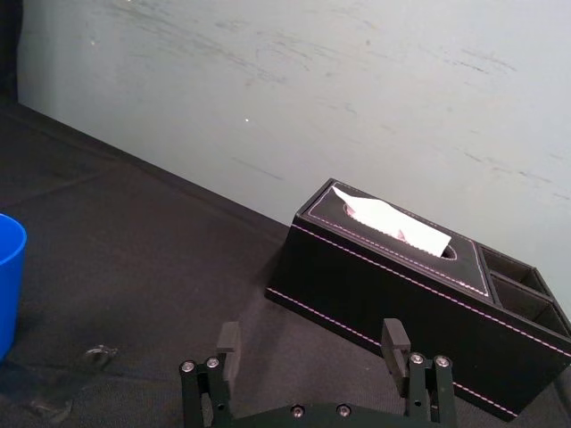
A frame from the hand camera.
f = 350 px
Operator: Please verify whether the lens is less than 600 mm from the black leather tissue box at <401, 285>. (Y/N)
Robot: Y
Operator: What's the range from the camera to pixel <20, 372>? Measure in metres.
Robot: It's about 0.212 m away.
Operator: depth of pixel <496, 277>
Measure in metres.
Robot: 0.320 m.
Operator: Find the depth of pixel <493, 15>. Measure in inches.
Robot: Depth: 20.7 in.
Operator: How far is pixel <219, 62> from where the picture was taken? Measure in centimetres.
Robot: 69.4 cm or so.
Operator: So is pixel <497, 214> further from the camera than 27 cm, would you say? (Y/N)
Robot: Y
